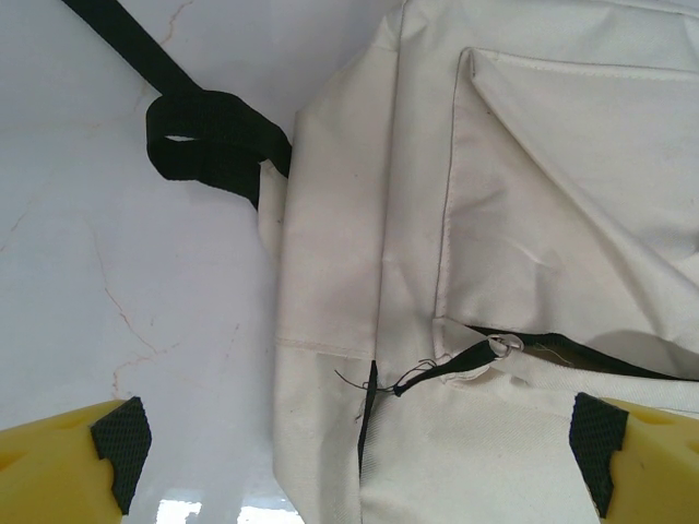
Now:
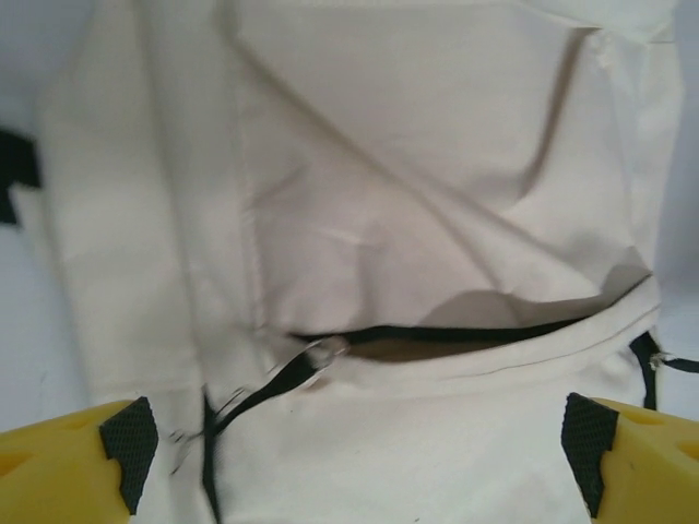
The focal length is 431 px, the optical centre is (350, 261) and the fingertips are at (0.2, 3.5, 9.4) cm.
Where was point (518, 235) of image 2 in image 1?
[689, 286]
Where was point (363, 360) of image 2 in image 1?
[537, 359]
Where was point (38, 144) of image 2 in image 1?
[297, 143]
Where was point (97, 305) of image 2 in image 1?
[304, 274]
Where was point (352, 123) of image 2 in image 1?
[551, 162]
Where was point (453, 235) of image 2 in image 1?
[624, 274]
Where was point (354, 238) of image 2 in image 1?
[535, 258]
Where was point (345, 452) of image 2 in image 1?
[487, 454]
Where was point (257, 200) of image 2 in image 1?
[457, 210]
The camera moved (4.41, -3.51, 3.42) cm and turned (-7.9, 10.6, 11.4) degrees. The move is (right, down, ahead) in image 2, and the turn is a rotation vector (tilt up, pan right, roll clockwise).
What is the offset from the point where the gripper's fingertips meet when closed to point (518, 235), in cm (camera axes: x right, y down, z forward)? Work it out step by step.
Same point in image 1: (689, 286)
Lens distortion: small
Without the rotation = (689, 286) rotated by (7.9, -10.6, -11.4) degrees = (571, 174)
Disparity in y = 174 − 235 = -61 px
Pixels from centre = 174 − 261 = -87 px
Depth = (focal length × move down − pixels from centre × move ahead) / disparity = (431 × (-3.51) − (-87) × 3.42) / (-61) = (-1512.81 − (-297.54)) / (-61) = -1215.27 / (-61) = 19.9 cm
Right of the camera = (x − centre x) × depth / focal length = (518 − 350) × 19.9 / 431 = 7.8 cm
Down from the camera = (y − centre y) × depth / focal length = (235 − 261) × 19.9 / 431 = -1.2 cm
Offset = (right, down, depth) − fingertips = (7.8, -1.2, 19.9) − (0.2, 3.5, 9.4) = (7.6, -4.7, 10.5) cm
Would the fingertips close on that exact spot? no
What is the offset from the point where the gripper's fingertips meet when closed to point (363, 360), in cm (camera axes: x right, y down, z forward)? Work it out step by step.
Same point in image 1: (537, 359)
Lens distortion: small
Without the rotation = (537, 359) rotated by (7.9, -10.6, -11.4) degrees = (455, 266)
Disparity in y = 266 − 360 = -94 px
Pixels from centre = 266 − 261 = 5 px
Depth = (focal length × move down − pixels from centre × move ahead) / disparity = (431 × (-3.51) − 5 × 3.42) / (-94) = (-1512.81 − 17.1) / (-94) = -1529.91 / (-94) = 16.3 cm
Right of the camera = (x − centre x) × depth / focal length = (363 − 350) × 16.3 / 431 = 0.5 cm
Down from the camera = (y − centre y) × depth / focal length = (360 − 261) × 16.3 / 431 = 3.7 cm
Offset = (right, down, depth) − fingertips = (0.5, 3.7, 16.3) − (0.2, 3.5, 9.4) = (0.3, 0.2, 6.9) cm
Would the fingertips close on that exact spot? no
